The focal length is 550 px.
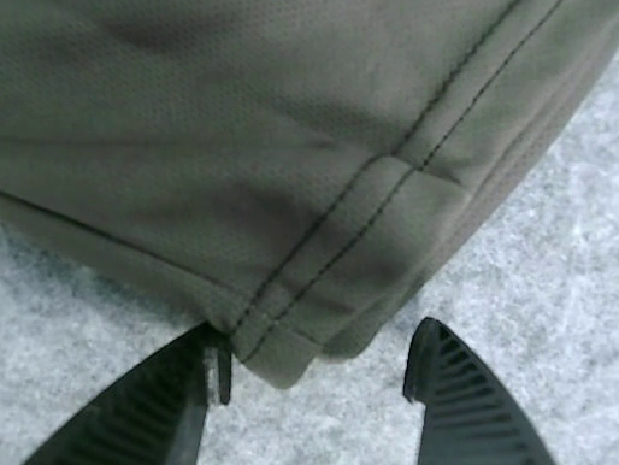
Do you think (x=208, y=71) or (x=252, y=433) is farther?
(x=252, y=433)

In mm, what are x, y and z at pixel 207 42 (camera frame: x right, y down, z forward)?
(-19, -35, 101)

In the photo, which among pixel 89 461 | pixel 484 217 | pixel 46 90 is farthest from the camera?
pixel 484 217

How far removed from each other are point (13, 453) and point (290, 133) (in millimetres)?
100

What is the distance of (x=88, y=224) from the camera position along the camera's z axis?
10.7cm

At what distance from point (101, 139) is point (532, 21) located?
0.286 feet

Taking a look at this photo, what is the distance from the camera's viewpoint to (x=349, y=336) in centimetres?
12.3

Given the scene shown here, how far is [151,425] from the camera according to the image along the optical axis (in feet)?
0.289

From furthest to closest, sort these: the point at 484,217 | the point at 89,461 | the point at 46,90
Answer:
the point at 484,217
the point at 46,90
the point at 89,461

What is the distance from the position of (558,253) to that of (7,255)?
0.411ft

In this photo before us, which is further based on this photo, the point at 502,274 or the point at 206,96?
the point at 502,274

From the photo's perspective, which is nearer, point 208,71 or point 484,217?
point 208,71

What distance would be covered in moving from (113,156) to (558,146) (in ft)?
0.314

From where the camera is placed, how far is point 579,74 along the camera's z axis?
0.118 metres

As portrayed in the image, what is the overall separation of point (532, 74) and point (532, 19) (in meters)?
0.011

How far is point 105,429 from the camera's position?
0.084 metres

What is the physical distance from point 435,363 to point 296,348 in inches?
1.08

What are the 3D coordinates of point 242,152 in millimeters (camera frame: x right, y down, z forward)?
(-13, -16, 105)

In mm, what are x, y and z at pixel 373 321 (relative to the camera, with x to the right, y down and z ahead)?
(14, 20, 123)

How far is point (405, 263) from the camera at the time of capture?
106 millimetres

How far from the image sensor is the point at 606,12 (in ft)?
0.355

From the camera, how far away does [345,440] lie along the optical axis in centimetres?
13.1

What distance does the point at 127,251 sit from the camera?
0.109 metres
